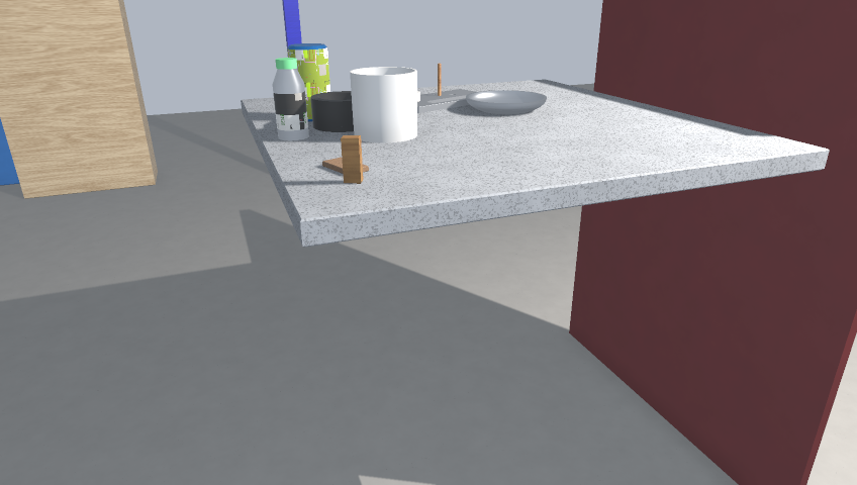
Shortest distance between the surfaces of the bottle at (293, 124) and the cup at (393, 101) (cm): 6.8
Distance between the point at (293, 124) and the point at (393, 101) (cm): 15.5
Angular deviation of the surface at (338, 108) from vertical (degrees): 0
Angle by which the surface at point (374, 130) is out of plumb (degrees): 1
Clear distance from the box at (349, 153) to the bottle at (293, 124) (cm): 22.4
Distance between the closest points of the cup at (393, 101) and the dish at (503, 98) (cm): 16.6
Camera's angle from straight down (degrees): 67
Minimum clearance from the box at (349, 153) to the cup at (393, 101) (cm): 18.1
